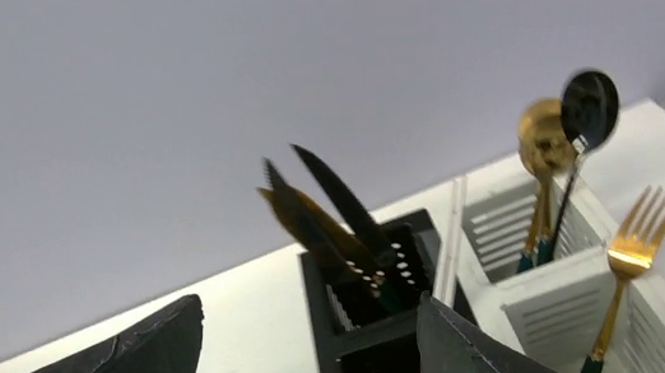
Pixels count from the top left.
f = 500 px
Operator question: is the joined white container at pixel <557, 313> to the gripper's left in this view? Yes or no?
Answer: no
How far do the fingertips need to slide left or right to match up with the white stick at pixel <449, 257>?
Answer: 8.7 cm to the right
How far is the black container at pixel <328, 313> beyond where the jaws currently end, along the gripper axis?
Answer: about 11.0 cm
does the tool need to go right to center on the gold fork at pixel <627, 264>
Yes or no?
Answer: yes
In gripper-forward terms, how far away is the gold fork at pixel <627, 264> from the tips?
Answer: about 10.0 cm
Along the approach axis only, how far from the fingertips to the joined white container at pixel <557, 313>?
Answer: about 9.4 cm
